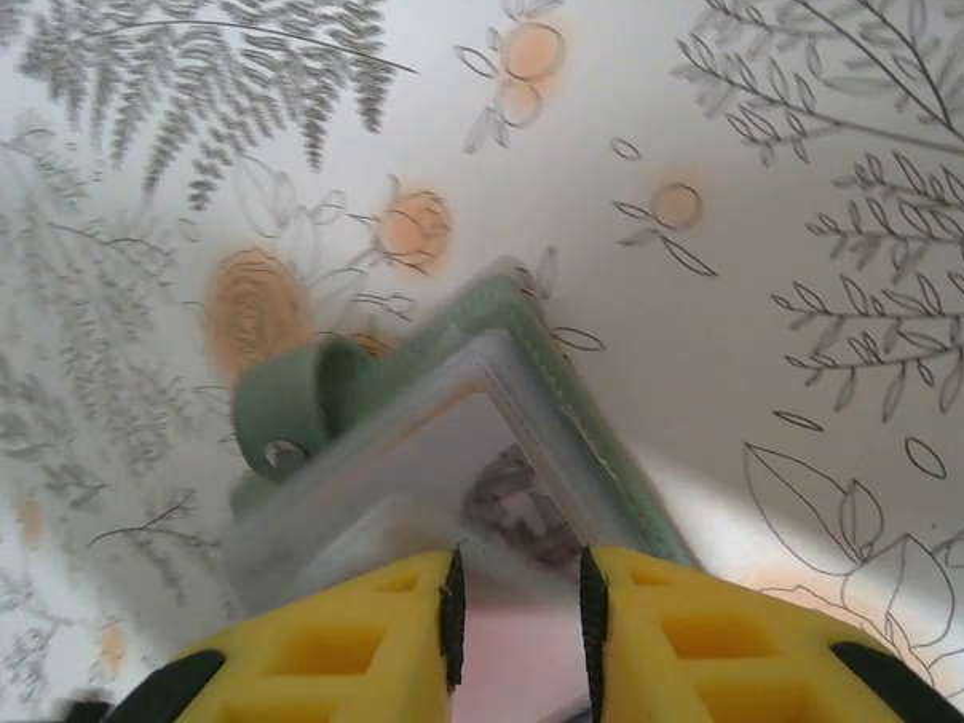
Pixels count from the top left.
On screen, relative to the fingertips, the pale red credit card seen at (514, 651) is lower.
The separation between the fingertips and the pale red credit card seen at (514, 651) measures 3.6 centimeters.
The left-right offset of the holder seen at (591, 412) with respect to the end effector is 1.4 centimeters right.
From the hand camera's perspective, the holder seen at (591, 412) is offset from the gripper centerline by 0.7 centimeters up.
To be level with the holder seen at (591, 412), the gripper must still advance 3.5 centimeters.
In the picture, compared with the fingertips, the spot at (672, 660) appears lower.
